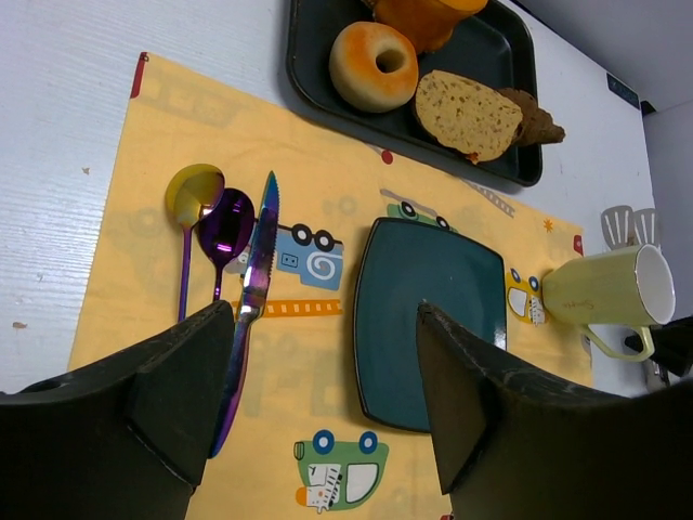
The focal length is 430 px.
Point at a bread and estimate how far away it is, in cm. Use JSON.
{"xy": [472, 119], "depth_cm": 43.2}
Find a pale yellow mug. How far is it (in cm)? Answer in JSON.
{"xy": [622, 286], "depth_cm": 42.1}
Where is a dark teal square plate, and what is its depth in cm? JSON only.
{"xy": [415, 262], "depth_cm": 39.0}
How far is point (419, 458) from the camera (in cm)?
37.6
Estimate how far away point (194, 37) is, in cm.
33.5
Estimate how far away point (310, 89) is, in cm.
38.2
